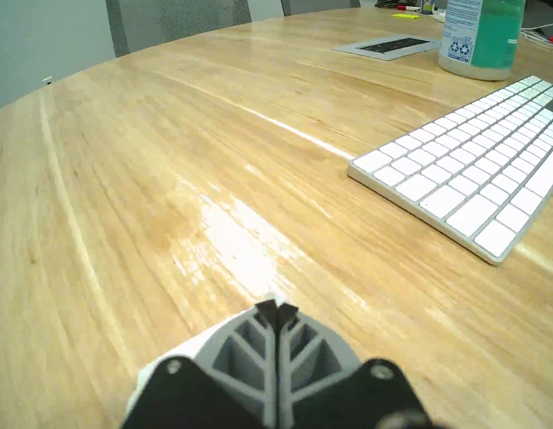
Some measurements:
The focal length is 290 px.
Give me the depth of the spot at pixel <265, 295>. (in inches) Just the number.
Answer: 6
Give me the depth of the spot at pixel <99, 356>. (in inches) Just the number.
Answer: 5
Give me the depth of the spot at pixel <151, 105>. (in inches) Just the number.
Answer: 14
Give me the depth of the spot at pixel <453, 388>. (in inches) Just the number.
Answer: 4
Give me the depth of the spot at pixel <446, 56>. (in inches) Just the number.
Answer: 15
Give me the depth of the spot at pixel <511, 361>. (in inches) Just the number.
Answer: 4
